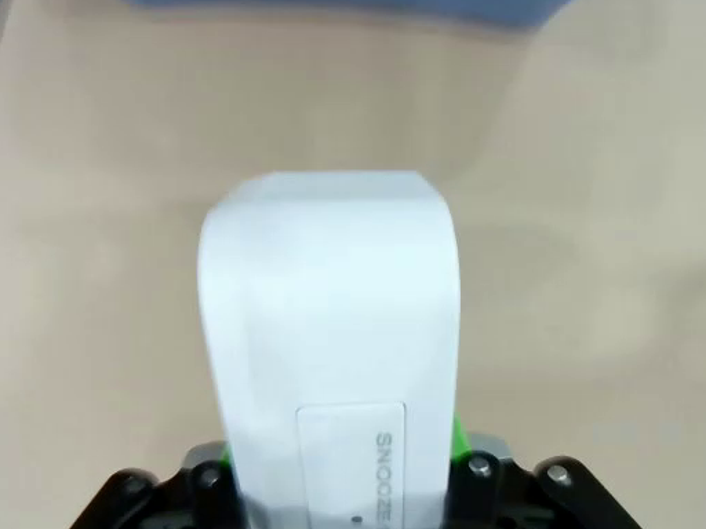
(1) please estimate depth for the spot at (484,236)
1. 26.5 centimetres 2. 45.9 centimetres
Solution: 1
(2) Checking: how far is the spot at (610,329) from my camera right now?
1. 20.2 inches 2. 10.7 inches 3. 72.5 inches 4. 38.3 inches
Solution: 2
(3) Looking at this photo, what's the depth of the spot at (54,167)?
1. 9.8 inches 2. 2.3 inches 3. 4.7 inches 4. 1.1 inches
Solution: 1
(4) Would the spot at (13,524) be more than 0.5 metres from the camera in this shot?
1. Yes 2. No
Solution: 2
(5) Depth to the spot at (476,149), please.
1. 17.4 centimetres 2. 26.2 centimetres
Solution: 2
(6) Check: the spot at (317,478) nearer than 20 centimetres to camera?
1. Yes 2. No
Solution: 1
